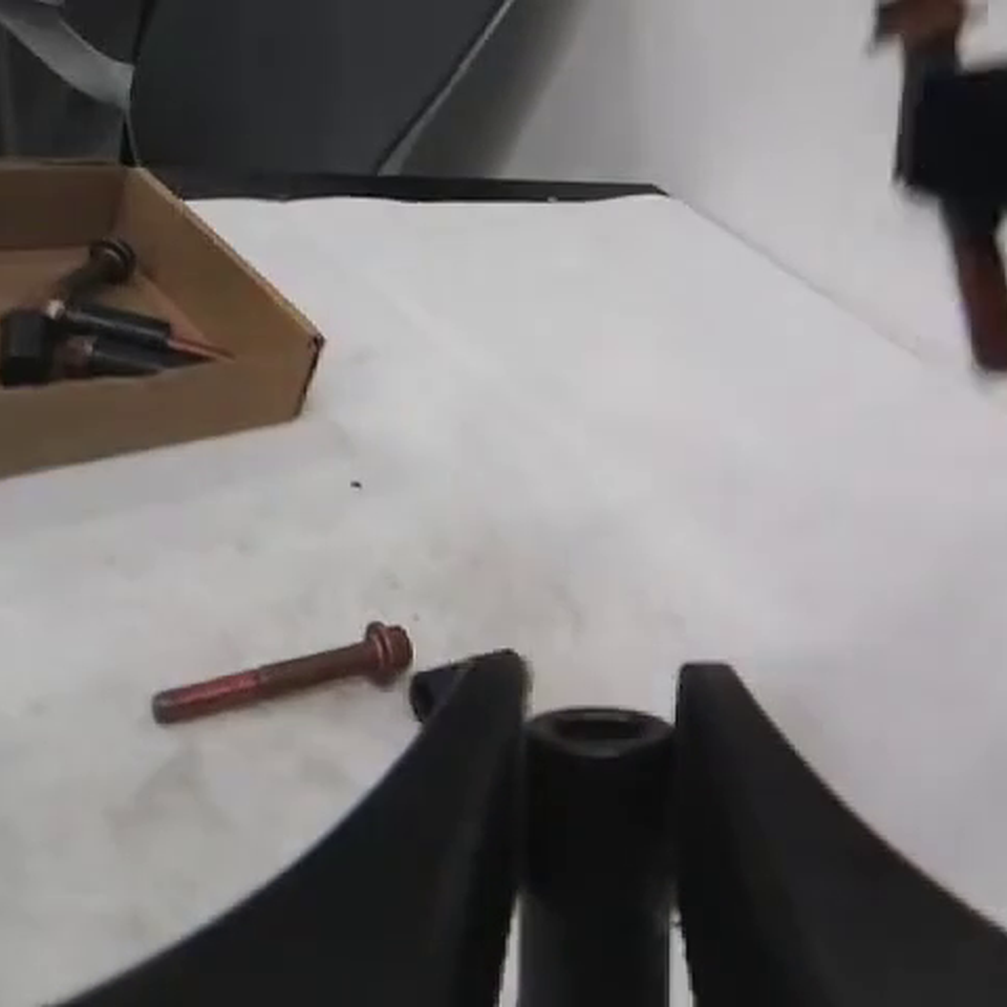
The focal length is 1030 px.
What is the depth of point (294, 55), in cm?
100.7
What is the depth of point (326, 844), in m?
0.078
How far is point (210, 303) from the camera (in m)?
0.457
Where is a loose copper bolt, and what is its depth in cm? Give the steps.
Location: (282, 676)
Endpoints: (166, 723), (410, 644)
Size in the image = √((410 - 166)² + (723 - 644)²) = 256 px
Physical size ≈ 7.2 cm
Depth = focal length · physical size / size in the image = 1030 · 7.2 / 256 = 29.0 cm
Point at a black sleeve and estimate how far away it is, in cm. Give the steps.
Location: (596, 787)
Endpoints: (525, 855), (671, 860)
Size in the image = √((671 - 525)² + (860 - 855)²) = 146 px
Physical size ≈ 1.5 cm
Depth = focal length · physical size / size in the image = 1030 · 1.5 / 146 = 10.6 cm
